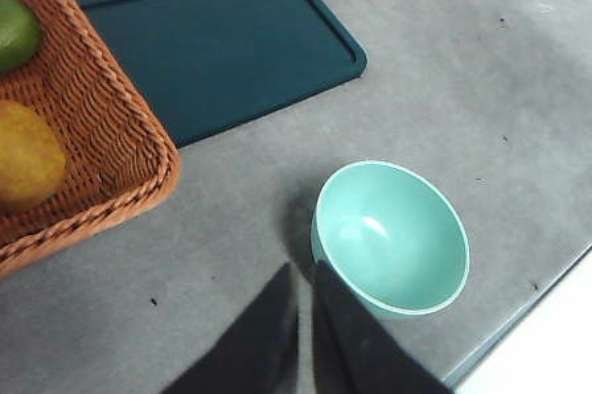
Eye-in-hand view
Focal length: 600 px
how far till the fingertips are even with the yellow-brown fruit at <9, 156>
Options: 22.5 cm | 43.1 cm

22.5 cm

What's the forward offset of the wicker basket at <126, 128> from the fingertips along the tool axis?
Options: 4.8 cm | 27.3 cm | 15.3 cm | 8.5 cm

27.3 cm

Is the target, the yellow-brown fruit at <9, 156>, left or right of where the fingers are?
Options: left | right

left

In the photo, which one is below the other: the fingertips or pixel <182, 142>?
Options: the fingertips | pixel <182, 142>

the fingertips

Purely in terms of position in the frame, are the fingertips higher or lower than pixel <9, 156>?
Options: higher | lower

lower

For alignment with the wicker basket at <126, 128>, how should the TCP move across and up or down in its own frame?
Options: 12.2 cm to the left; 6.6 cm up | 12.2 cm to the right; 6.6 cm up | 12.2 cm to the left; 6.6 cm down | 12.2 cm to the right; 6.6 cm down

12.2 cm to the left; 6.6 cm down

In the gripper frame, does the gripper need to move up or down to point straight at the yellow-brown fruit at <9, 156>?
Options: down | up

down

